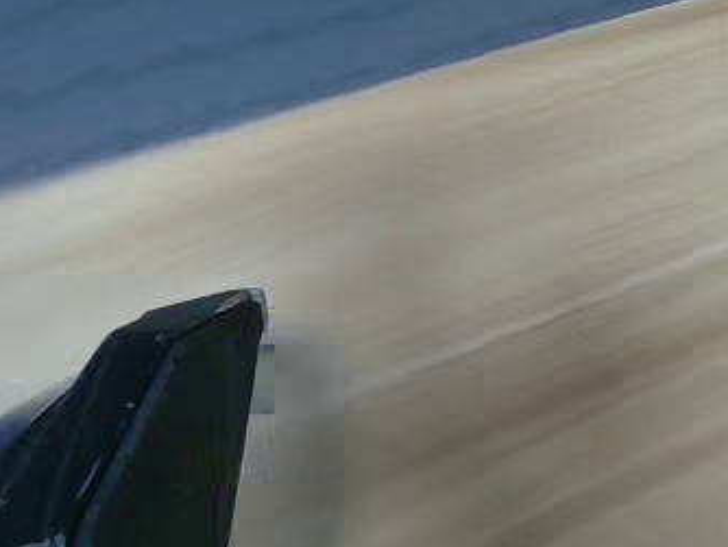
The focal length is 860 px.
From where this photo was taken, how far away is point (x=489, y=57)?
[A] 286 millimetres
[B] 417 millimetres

A

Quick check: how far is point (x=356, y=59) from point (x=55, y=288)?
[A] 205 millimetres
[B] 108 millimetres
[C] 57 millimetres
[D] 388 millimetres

B

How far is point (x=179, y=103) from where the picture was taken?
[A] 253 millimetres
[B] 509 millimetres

A

